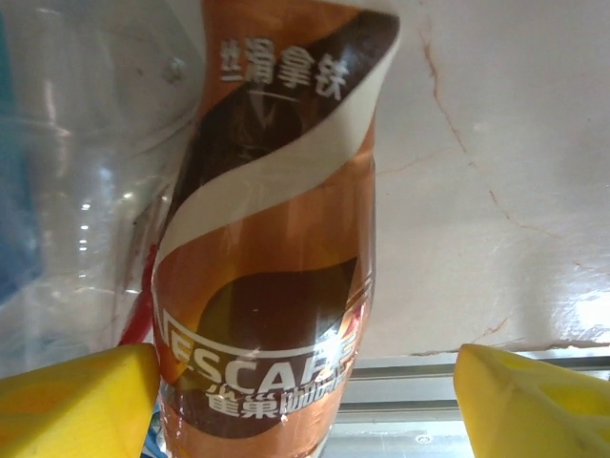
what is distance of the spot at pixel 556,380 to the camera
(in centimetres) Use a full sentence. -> The spot at pixel 556,380 is at a depth of 7.2cm.
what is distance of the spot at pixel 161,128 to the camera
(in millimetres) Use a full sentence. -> The spot at pixel 161,128 sits 107mm from the camera.
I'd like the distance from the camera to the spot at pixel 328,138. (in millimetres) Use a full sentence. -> The camera is separated from the spot at pixel 328,138 by 66mm.
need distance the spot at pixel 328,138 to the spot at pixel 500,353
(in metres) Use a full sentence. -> distance from the spot at pixel 328,138 to the spot at pixel 500,353 is roughly 0.063m
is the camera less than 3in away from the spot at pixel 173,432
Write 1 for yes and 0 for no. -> 0
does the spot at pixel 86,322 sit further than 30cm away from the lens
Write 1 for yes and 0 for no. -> 0
